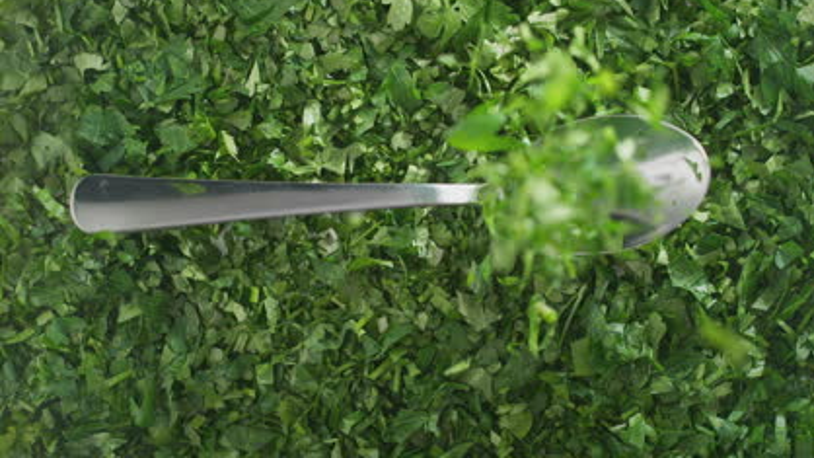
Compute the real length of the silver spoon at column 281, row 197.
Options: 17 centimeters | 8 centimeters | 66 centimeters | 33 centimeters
17 centimeters
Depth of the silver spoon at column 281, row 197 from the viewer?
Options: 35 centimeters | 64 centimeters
35 centimeters
